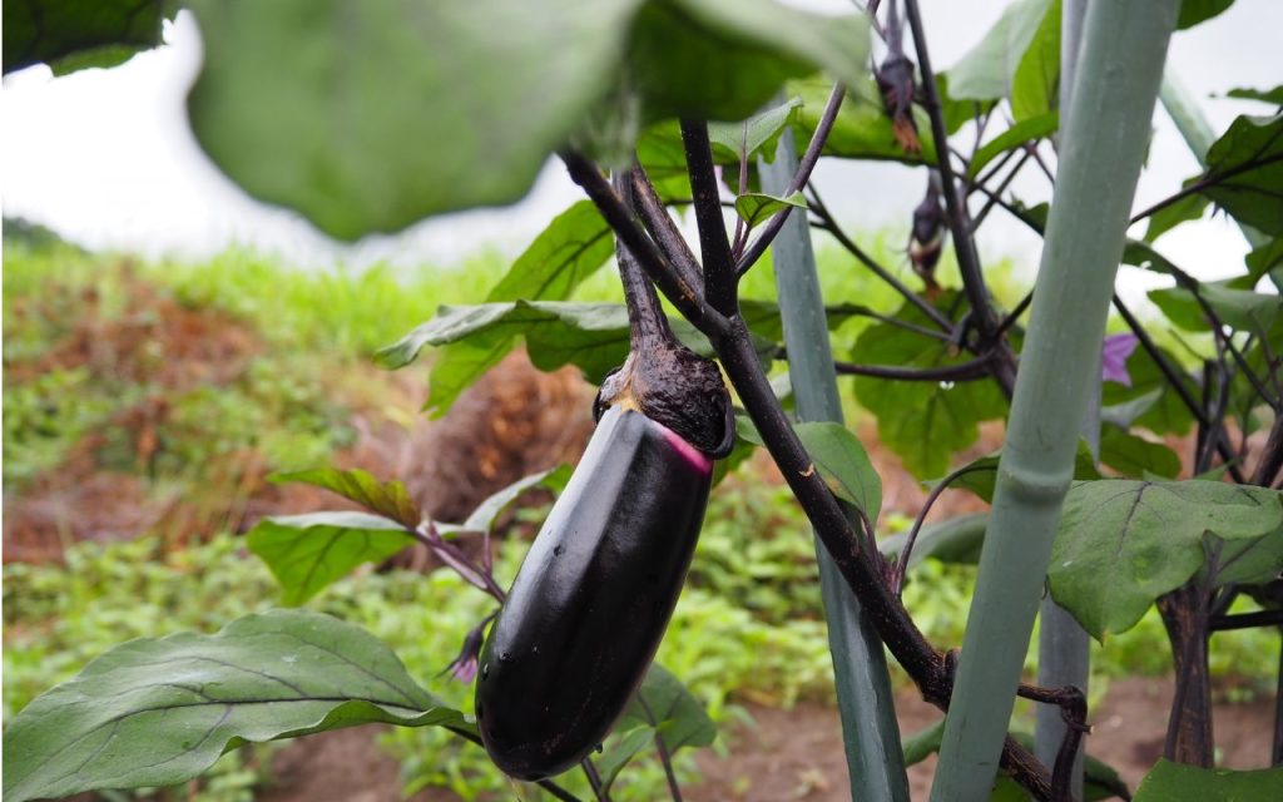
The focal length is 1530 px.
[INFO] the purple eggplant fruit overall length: 14 cm
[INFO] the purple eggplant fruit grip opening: 5 cm
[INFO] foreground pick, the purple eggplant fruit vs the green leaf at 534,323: the purple eggplant fruit
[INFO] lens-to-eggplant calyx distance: 46 cm
